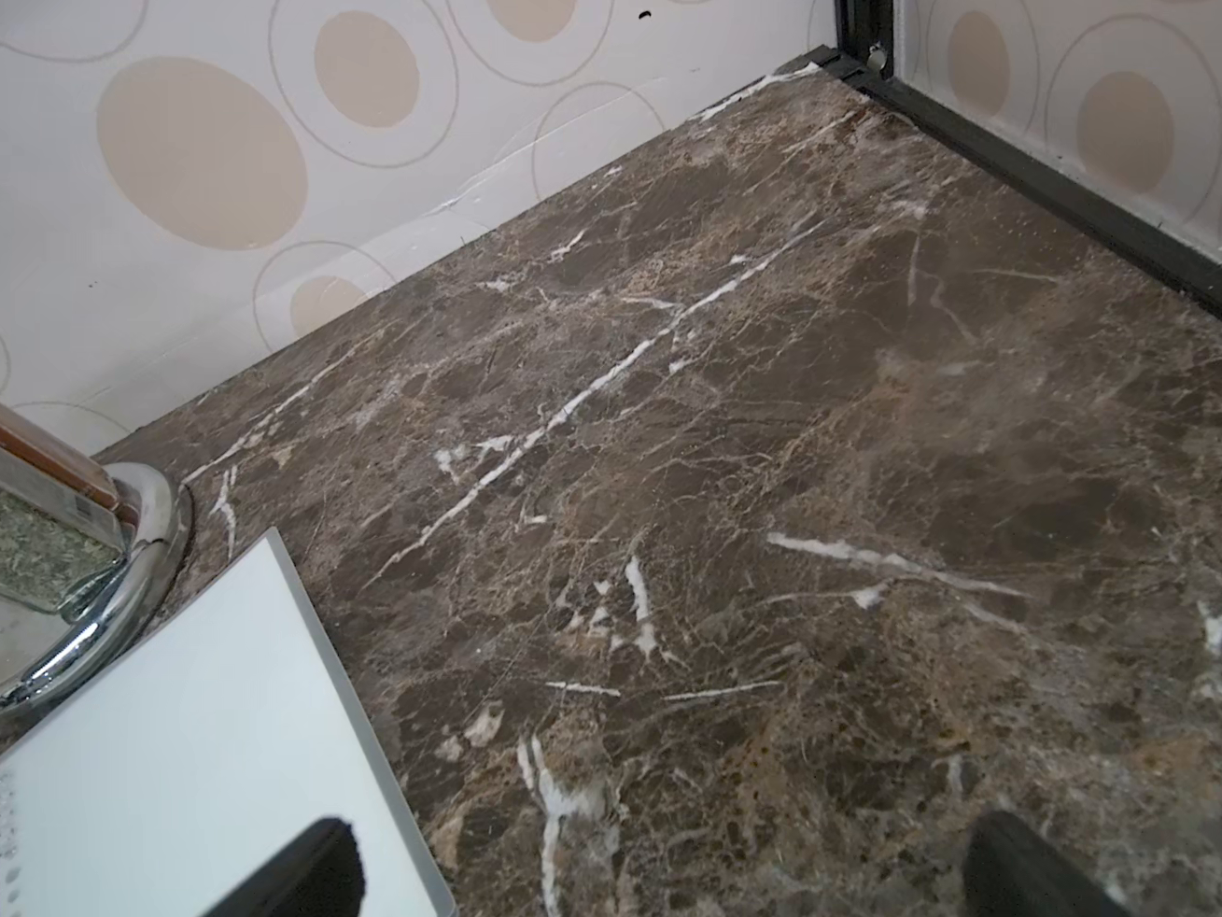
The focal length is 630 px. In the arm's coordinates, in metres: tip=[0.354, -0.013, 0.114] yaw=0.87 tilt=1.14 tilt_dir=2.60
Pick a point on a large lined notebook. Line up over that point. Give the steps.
Large lined notebook: at (216, 743)
Going straight down, the gripper lands at: (784, 916)
Offset right in the image ≈ -0.226 m
Offset up in the image ≈ 0.060 m
Image right, in the arm's axes = (cos(yaw), sin(yaw)) = (cos(0.87), sin(0.87)) = (0.645, 0.764)
Image up, in the arm's axes = (-sin(yaw), cos(yaw)) = (-0.764, 0.645)
Move = offset right * image right + offset up * image up = -0.226 * (0.645, 0.764) + 0.060 * (-0.764, 0.645) = (-0.192, -0.134) m
Goal = tip + move = (0.354, -0.013) + (-0.192, -0.134) = (0.162, -0.147) m
Distance to move = sqrt((-0.192)^2 + (-0.134)^2) = 0.234 m
Already lined up (within 0.02 m)? 0.234 >= 0.02, so no
